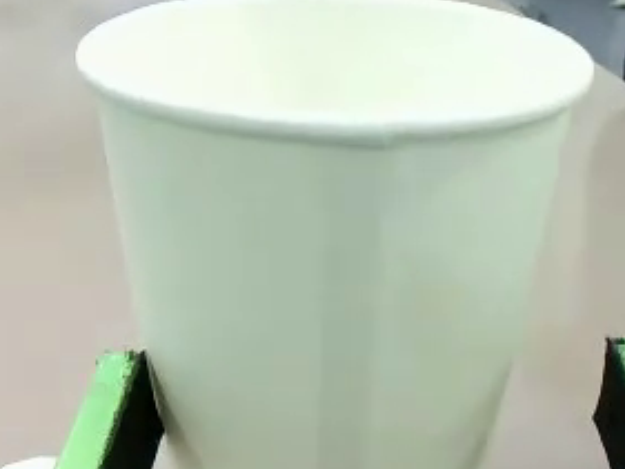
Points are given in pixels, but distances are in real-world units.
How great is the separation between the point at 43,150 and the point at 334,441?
1.468 ft

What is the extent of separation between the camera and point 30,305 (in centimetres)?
36.6

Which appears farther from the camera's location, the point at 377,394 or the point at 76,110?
the point at 76,110

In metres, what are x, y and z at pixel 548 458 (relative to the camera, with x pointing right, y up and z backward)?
(0.079, -0.078, -0.262)

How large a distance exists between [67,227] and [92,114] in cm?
16.5

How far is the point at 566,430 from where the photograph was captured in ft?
0.894

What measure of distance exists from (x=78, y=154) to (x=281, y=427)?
1.393 ft

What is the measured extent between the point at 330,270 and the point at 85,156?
43.1 centimetres

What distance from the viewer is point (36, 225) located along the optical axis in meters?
0.430

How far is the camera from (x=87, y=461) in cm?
10.9

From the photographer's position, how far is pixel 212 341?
4.48 inches

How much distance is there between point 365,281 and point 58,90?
574mm

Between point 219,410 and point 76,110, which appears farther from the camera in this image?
point 76,110

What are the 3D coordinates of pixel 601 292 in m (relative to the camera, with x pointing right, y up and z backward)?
(0.126, -0.027, -0.340)

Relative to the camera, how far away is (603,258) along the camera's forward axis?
0.363m

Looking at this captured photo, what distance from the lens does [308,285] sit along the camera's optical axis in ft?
0.338

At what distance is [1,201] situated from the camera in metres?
0.461

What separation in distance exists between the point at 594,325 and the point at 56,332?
0.231m

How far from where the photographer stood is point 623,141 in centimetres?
46.7

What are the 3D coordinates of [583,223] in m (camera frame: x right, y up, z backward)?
(0.135, 0.004, -0.390)
